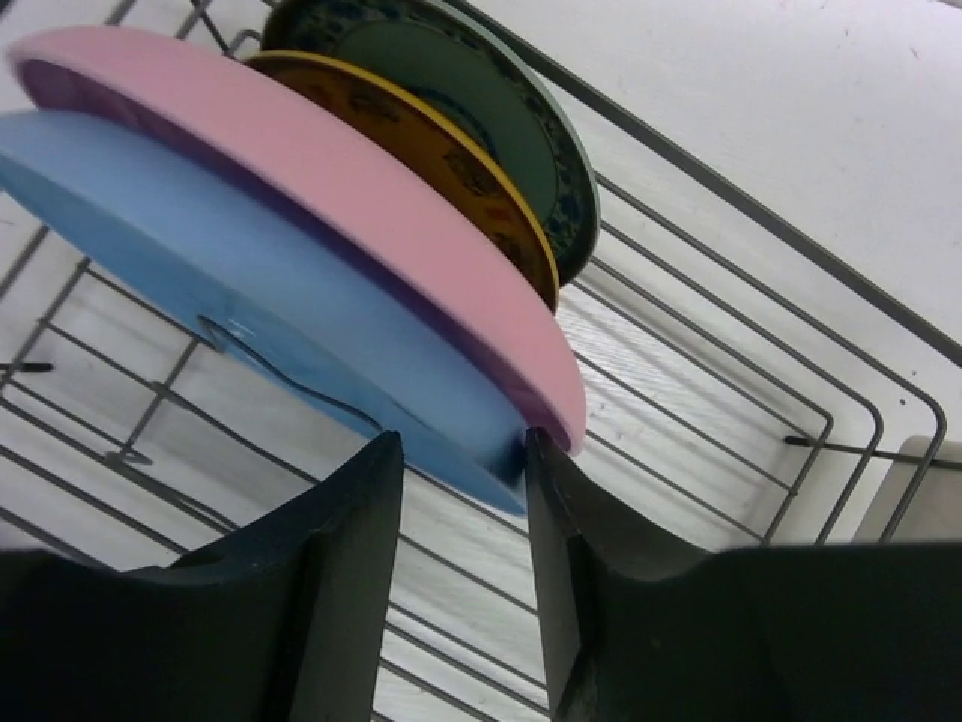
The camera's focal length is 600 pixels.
Hey, in this wrist-cam shot, is the blue plate located at 226,241 down or up from the smaller patterned plate located at 481,106?
1: down 2: up
1
Along the camera's depth axis, is the smaller patterned plate located at 481,106 closer or farther than the blue plate located at 226,241?
1: farther 2: closer
1
In the photo, does the pink plate located at 346,196 sit to the right or to the left of the fingertips?
1: left 2: right
1
When the blue plate located at 226,241 is moved to the smaller patterned plate located at 481,106, does it go right or left in the photo?
1: right 2: left
1
Would a robot that picked up the pink plate located at 346,196 and carried it to the smaller patterned plate located at 481,106 need to move it farther from the camera or closer to the camera?
1: closer 2: farther
2
